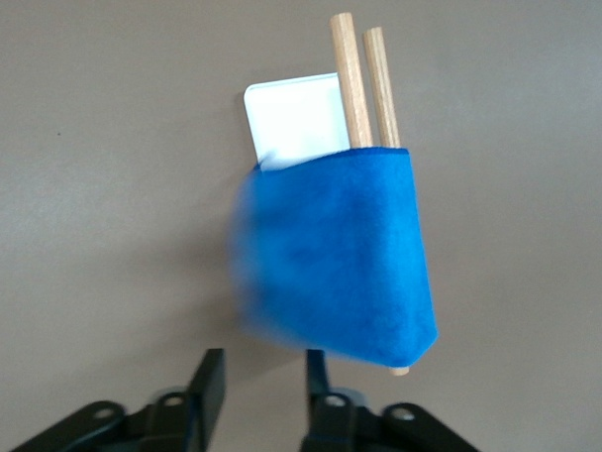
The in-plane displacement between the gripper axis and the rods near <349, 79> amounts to 5 cm to the right and 16 cm up.
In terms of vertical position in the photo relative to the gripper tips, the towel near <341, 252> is further up.
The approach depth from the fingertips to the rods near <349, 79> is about 9 cm.
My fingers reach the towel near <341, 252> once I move 5 cm to the right, 5 cm up and 10 cm forward.
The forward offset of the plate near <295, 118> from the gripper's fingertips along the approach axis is 21 cm.
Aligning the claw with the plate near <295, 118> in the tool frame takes 2 cm to the right and 16 cm up.
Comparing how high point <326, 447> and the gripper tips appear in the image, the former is lower.
